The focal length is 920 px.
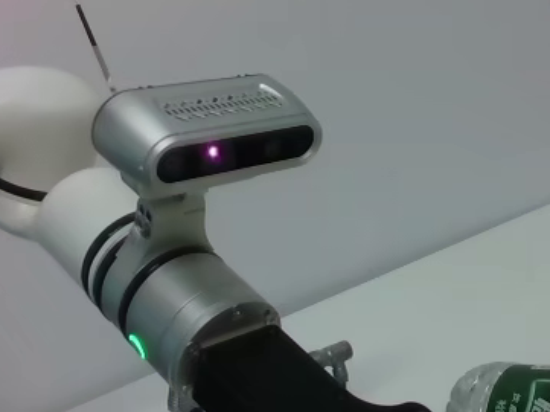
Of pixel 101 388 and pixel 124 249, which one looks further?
pixel 101 388

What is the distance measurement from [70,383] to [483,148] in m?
0.428

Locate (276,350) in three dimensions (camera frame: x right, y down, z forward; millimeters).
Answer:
(1, 60, 382)

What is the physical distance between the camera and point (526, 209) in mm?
868

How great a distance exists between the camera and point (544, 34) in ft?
2.745

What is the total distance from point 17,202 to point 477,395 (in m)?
0.247

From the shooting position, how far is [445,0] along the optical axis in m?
0.817

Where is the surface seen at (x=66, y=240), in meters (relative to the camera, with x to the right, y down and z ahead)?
(-0.099, 0.017, 0.452)

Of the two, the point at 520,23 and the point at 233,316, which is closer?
the point at 233,316

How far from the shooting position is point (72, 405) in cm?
83.1

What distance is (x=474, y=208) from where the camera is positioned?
33.83 inches

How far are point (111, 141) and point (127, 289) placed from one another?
0.237ft

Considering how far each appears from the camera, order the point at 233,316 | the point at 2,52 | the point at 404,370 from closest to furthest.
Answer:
the point at 233,316, the point at 404,370, the point at 2,52

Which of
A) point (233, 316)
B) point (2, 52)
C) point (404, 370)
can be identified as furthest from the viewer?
point (2, 52)

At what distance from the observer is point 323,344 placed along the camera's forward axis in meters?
0.735

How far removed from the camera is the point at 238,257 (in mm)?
835

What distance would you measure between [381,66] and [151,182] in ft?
1.600

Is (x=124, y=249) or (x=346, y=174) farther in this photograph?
(x=346, y=174)

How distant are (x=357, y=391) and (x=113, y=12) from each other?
0.370m

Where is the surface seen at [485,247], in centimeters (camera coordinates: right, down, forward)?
(18.9, 3.7, 81.5)

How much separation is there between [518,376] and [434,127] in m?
0.441

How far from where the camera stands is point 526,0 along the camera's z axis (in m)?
0.828

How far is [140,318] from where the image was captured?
405mm
